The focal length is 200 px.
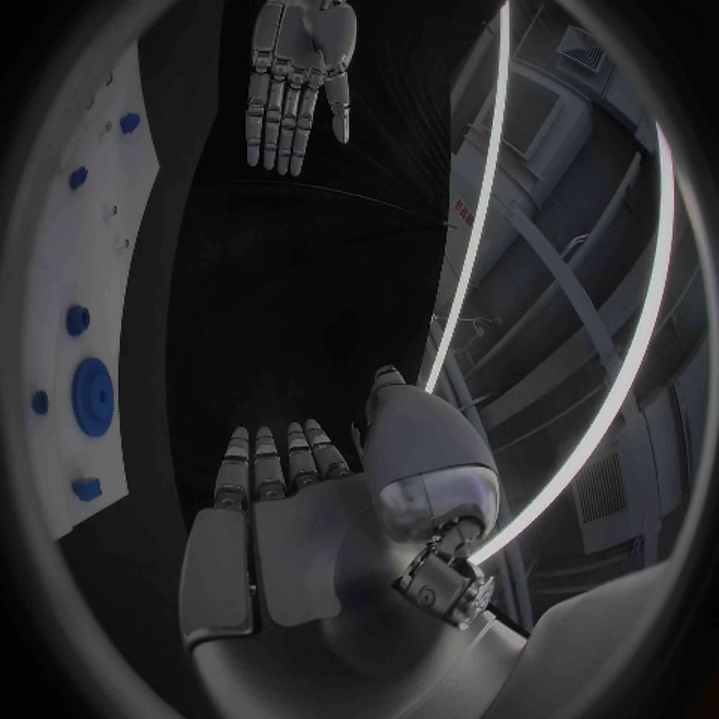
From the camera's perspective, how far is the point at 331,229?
673 millimetres

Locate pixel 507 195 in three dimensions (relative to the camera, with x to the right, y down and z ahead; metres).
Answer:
(1.443, -1.224, 1.333)

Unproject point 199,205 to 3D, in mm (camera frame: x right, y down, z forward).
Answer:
(-467, -373, 444)

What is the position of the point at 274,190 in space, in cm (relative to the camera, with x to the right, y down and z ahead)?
(-25.6, -44.0, 54.8)

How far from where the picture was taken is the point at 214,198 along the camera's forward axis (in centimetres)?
46.4

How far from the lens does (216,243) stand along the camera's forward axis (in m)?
0.506

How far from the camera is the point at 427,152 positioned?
2.177 ft

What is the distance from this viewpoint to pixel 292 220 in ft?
1.988

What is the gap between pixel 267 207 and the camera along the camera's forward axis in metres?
0.554

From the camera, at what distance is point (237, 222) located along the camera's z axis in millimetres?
524

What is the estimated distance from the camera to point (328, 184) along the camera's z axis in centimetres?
60.3

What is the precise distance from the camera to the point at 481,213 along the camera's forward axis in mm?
1115
